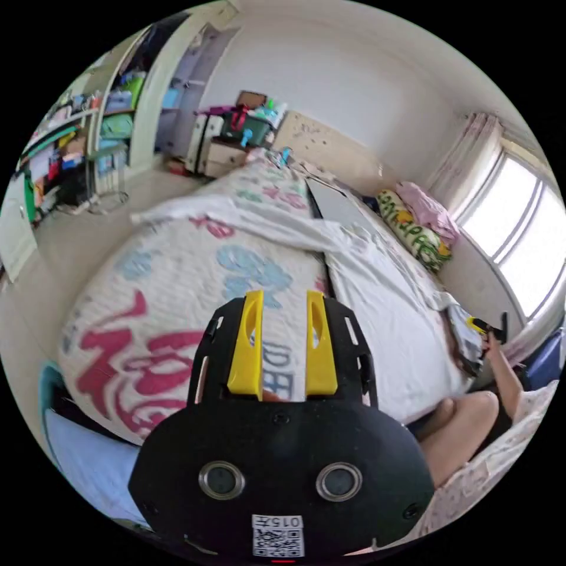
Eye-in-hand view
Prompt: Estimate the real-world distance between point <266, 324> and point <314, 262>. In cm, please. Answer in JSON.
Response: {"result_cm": 28.4}

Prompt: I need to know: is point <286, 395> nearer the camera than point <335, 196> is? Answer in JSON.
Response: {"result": true}

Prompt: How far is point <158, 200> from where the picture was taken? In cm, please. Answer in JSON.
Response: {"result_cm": 121.8}

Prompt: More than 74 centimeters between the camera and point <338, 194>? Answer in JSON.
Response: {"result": true}

